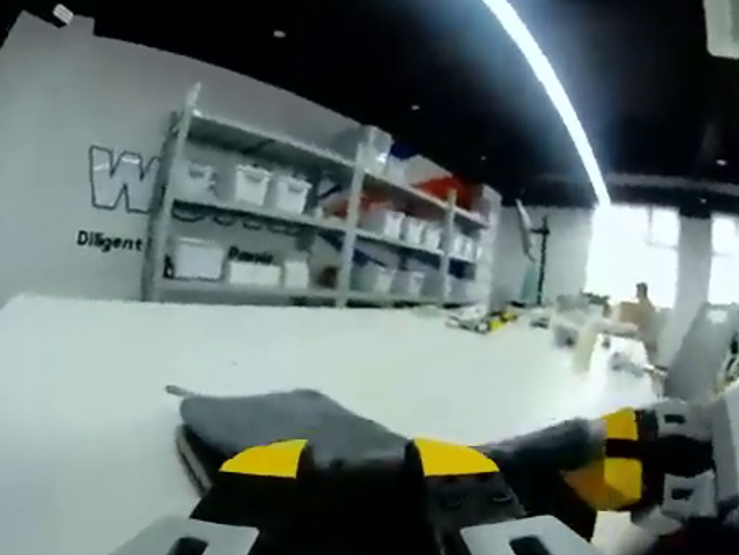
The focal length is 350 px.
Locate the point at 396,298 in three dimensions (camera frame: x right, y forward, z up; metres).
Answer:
(0.267, 3.433, -0.209)

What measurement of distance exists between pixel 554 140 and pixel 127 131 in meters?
4.369

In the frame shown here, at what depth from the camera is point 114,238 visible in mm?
2047

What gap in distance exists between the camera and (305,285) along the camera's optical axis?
9.713 ft

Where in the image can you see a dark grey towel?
(362, 427)

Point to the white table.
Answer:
(21, 437)

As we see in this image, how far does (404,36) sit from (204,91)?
1.714 meters

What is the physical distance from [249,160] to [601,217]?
5.198m

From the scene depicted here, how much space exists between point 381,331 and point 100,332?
0.770 metres

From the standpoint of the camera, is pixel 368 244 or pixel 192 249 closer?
pixel 192 249

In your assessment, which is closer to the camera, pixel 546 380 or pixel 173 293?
pixel 546 380

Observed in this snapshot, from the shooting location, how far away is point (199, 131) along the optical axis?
6.935ft

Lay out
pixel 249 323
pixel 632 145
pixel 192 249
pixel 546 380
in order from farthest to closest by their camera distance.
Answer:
pixel 632 145, pixel 192 249, pixel 249 323, pixel 546 380

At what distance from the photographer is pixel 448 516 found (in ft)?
0.200

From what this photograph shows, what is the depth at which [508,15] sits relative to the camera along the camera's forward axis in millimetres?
1520

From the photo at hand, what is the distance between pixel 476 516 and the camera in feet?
0.197

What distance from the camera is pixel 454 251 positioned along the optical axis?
422.7 centimetres

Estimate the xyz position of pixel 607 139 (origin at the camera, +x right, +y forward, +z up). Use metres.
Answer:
(2.917, 3.223, 1.697)

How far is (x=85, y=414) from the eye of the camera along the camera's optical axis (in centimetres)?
24.2
